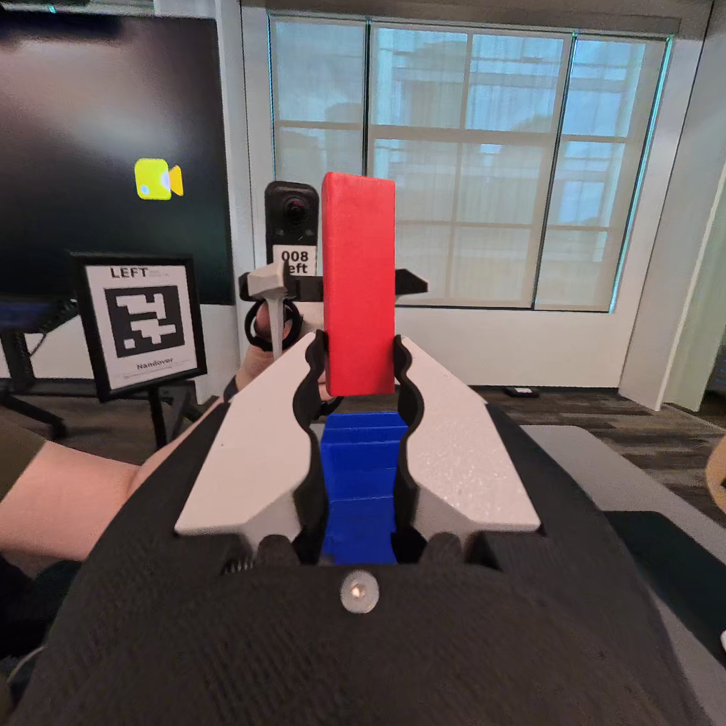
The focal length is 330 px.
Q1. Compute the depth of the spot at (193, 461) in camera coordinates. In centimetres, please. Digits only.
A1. 7.6

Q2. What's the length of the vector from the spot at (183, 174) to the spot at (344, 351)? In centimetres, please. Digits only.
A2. 145.6

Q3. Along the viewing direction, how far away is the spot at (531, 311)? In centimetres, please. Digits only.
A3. 291.7

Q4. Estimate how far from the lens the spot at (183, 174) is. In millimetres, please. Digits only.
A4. 1233

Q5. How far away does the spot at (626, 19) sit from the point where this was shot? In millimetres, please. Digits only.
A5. 2359

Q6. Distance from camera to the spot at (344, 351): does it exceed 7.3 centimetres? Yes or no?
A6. Yes

